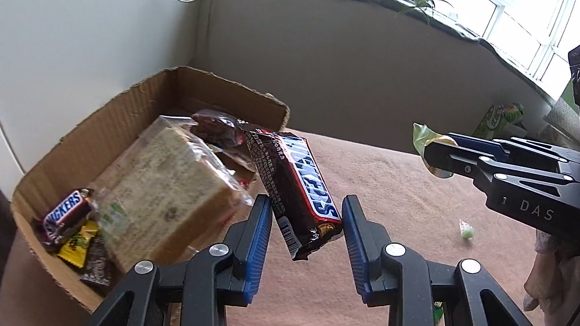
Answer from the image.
**Question:** the candy seen at [308, 219], width
(in millimeters)
**Answer:** 26 mm.

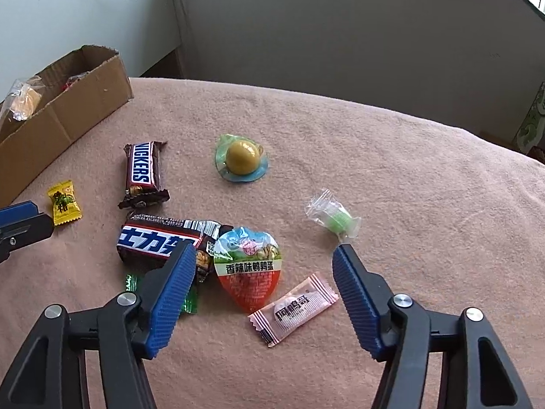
**Question:** the yellow ball sweet seen at [243, 154], width
(in millimeters)
**Answer:** 26 mm.

